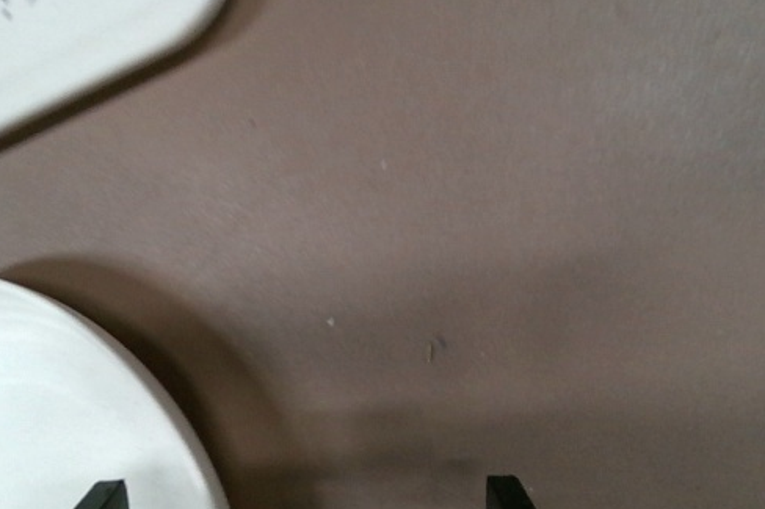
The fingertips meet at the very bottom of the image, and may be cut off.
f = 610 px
Ignoring sideways offset, the plate seen at 0,470 is ahead of the fingertips along the gripper's pointing direction by 5.7 cm.
Seen from the wrist camera, the plate seen at 0,470 is offset from the fingertips by 11.7 cm to the left.
